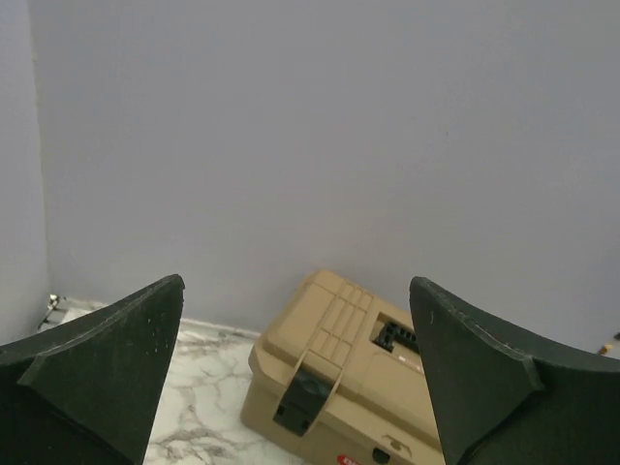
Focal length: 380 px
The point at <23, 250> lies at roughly 57.9 cm from the camera.
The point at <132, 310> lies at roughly 10.6 cm from the camera.
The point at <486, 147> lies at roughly 60.0 cm from the camera.
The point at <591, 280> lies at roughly 77.1 cm from the camera.
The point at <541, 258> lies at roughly 72.9 cm from the camera.
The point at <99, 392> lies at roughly 9.0 cm from the camera.
